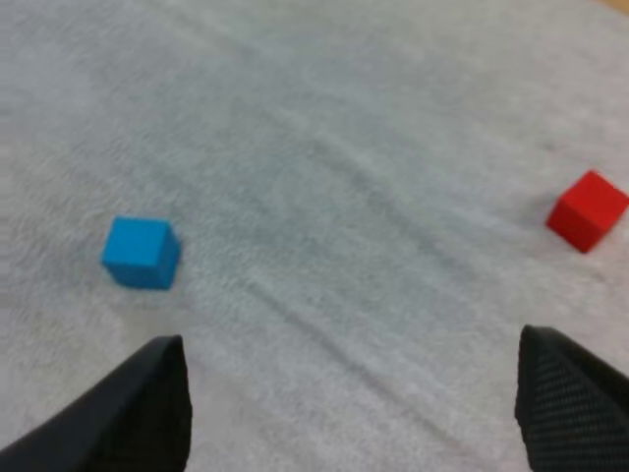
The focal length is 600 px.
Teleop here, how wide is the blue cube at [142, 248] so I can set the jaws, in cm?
~5.8 cm.
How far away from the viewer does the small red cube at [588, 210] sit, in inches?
~17.5 in.
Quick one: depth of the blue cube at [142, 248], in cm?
~43.5 cm.
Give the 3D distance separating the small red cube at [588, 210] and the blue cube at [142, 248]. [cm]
~32.7 cm.
